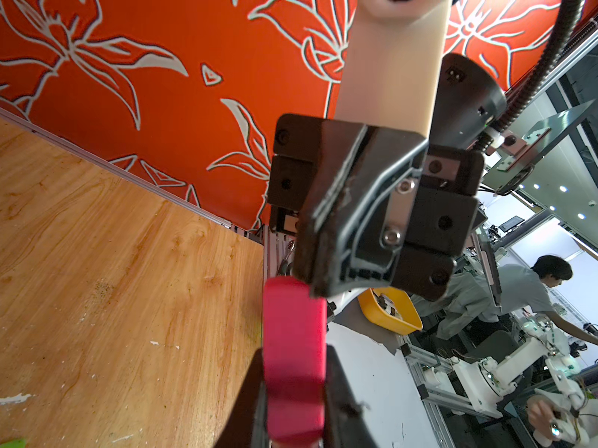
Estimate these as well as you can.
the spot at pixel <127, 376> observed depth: 32.7cm
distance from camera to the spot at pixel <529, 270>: 220.1cm
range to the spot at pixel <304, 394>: 7.8cm
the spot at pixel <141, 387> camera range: 33.0cm
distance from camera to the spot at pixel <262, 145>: 60.0cm
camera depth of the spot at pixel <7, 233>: 33.9cm
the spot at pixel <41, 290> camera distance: 32.5cm
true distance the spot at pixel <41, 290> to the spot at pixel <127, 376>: 15.3cm
